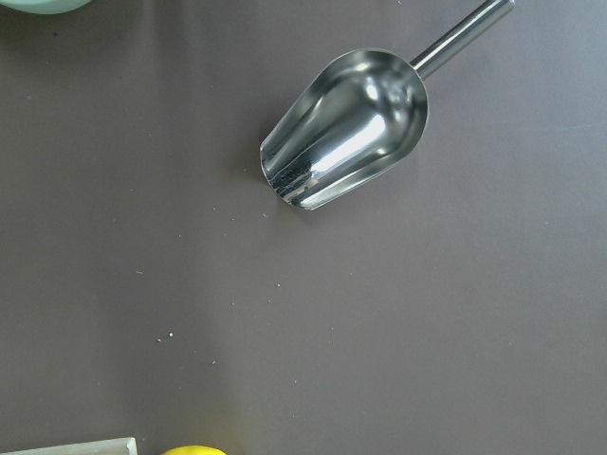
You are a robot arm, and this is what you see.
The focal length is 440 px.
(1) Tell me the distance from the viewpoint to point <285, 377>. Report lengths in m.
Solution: 0.387 m
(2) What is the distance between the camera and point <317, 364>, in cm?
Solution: 38.8 cm
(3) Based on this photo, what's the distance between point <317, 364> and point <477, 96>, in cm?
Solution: 28.0 cm
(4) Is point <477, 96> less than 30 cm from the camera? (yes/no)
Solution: no
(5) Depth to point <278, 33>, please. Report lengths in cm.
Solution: 38.4 cm
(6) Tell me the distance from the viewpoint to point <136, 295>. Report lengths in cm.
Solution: 37.8 cm
